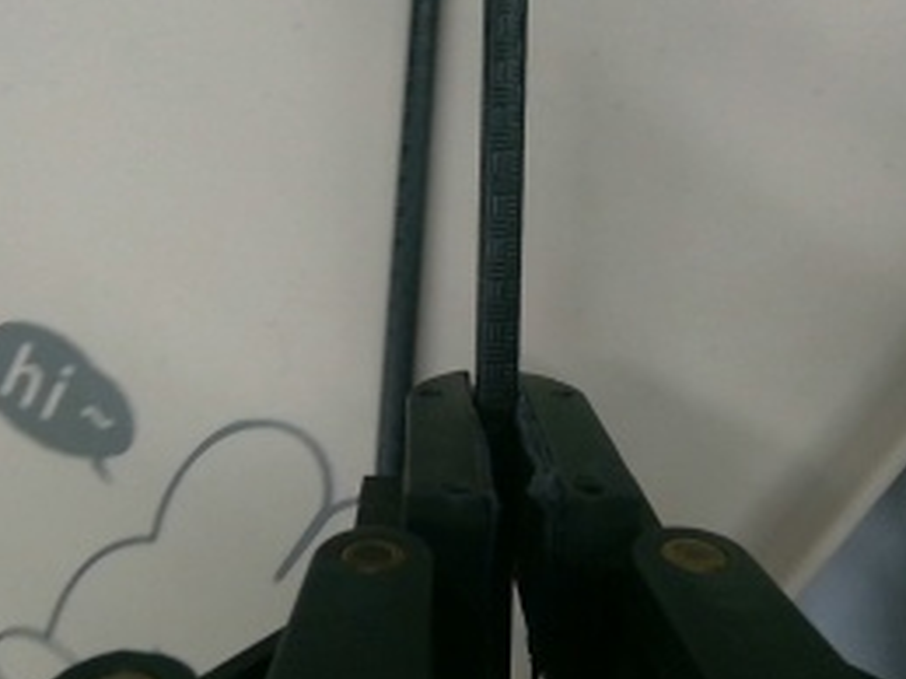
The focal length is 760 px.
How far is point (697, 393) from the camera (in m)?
0.120
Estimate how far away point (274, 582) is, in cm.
12.9
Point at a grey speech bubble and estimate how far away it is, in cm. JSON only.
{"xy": [57, 400], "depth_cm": 13.3}
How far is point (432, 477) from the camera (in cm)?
8.0
